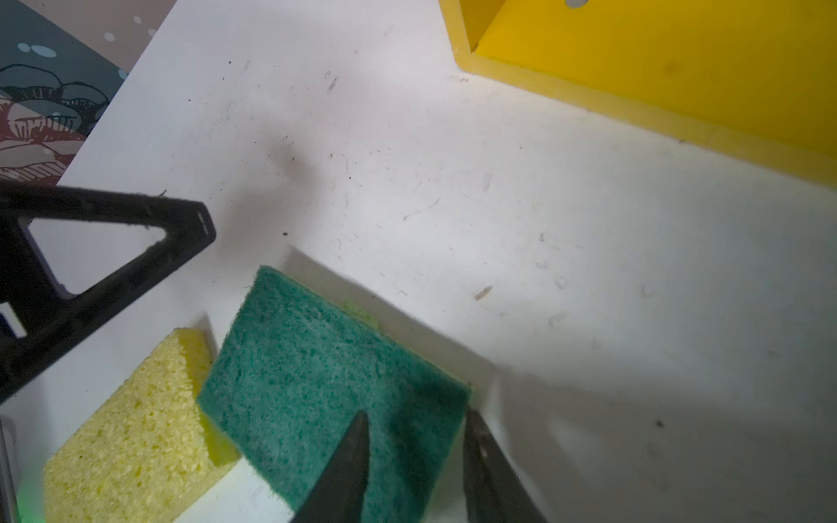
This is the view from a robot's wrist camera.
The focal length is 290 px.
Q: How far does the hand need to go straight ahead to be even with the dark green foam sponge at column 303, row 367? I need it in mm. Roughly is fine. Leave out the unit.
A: 30
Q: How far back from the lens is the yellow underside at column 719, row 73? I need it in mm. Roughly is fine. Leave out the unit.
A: 101
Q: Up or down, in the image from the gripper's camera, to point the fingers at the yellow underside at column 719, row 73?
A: up
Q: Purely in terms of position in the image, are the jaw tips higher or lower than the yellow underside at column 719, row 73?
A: lower
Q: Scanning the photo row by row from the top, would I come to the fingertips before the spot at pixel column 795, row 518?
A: yes
